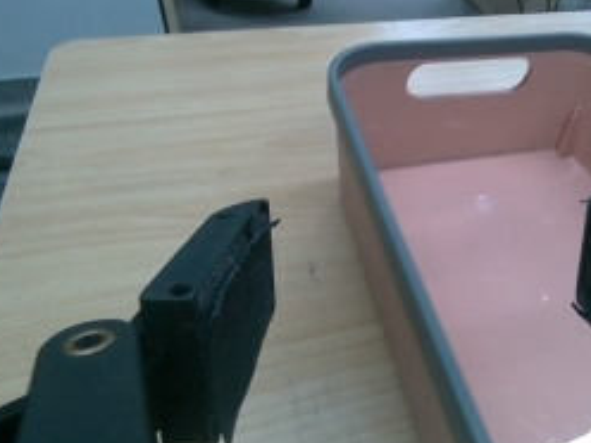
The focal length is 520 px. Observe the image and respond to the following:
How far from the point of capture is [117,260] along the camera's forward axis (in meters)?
0.30

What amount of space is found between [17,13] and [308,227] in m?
1.27

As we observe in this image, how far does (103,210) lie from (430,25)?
36.3 cm

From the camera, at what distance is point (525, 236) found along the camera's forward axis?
0.30 metres

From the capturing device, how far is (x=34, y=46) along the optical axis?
1.35 metres

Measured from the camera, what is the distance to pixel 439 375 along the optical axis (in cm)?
15.0

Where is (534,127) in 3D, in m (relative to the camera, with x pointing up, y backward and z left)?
(0.065, -0.337, -0.166)

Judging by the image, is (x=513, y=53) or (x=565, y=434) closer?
(x=565, y=434)

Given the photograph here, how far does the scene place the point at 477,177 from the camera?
335mm

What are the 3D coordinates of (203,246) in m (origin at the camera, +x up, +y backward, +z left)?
(-0.004, -0.084, 0.014)

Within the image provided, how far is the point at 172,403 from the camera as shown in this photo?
0.07m

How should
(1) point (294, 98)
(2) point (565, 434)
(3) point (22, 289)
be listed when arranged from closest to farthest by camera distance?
(2) point (565, 434)
(3) point (22, 289)
(1) point (294, 98)

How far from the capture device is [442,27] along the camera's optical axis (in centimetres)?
50.5

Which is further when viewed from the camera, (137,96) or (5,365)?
(137,96)

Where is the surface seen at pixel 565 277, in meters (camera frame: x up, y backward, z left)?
(-0.032, -0.273, -0.152)

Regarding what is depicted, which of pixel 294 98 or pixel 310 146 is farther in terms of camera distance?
pixel 294 98

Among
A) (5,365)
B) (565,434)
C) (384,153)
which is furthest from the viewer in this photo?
(384,153)

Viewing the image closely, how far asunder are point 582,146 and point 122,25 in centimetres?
128.1

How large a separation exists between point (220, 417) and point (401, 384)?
180 millimetres

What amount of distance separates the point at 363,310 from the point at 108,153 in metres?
0.21

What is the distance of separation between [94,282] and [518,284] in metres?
0.23

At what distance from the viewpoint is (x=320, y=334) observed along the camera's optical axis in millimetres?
260

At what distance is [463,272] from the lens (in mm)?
279
